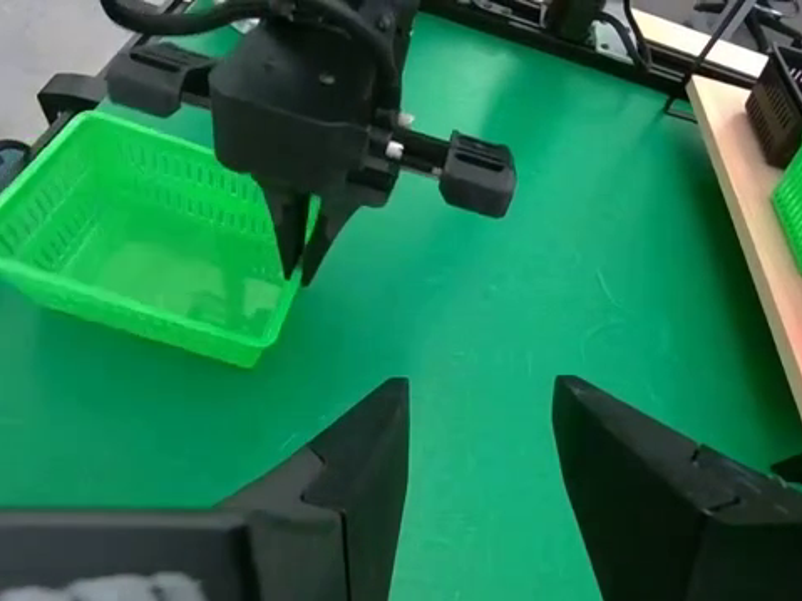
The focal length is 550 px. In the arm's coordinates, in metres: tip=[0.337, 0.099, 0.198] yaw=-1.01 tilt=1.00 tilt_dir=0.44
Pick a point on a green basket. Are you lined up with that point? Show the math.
Green basket: at (124, 235)
Where the gripper would land if lowered straight down: (372, 579)
Offset right in the image ≈ -0.170 m
Offset up in the image ≈ 0.186 m
Image right, in the arm's axes = (cos(yaw), sin(yaw)) = (cos(-1.01), sin(-1.01)) = (0.532, -0.847)
Image up, in the arm's axes = (-sin(yaw), cos(yaw)) = (0.847, 0.532)
Move = offset right · image right + offset up · image up = -0.170 · (0.532, -0.847) + 0.186 · (0.847, 0.532) = (0.067, 0.243) m
New position = tip + move = (0.337, 0.099) + (0.067, 0.243) = (0.404, 0.342) m
Length of the move = √(0.067² + 0.243²) = 0.252 m
Lined up (within 0.02 m)? 0.252 ≥ 0.02, so no
